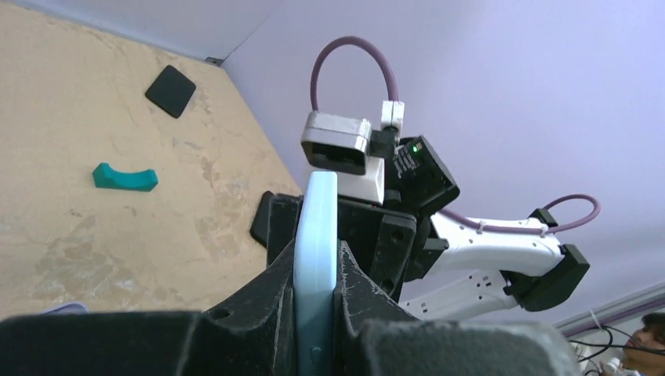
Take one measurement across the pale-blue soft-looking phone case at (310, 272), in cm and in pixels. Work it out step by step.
True size: about 1.2 cm
Opposite edges: (293, 272), (336, 274)
Size in the image = sqrt((336 - 293)^2 + (274 - 272)^2) = 43 px
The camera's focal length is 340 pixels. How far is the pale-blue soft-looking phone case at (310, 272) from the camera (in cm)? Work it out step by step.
Depth = focal length * true size / size in the image = 340 * 1.2 / 43 = 9.5 cm
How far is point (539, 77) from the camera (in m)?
0.708
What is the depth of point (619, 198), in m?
0.681
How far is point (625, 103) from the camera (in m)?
0.663
